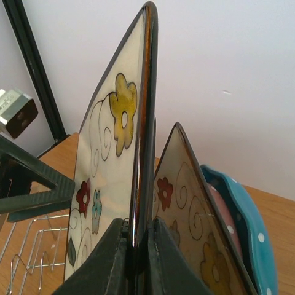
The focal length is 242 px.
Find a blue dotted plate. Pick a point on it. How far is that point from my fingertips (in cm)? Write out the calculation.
Where the fingertips would meet: at (140, 228), depth ≈ 9.6 cm
Blue dotted plate: at (244, 215), depth ≈ 19.4 cm
Forward = object depth − fingertip depth = 19.4 − 9.6 = 9.8 cm
Right of the fingertips ≈ 8.6 cm
Down from the fingertips ≈ 2.3 cm
Distance = √(forward² + right² + down²) = √(9.8² + 8.6² + 2.3²) = 13.2 cm
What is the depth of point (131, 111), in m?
0.120
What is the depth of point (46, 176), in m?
0.203
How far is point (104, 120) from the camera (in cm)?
16.4
